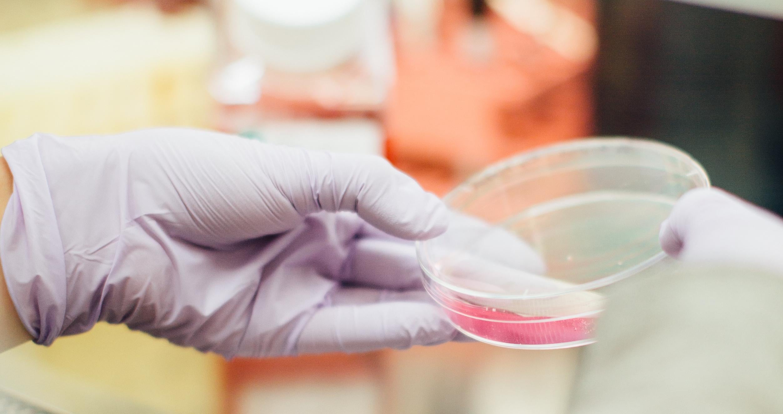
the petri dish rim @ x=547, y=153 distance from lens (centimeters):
24
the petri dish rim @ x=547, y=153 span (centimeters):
9
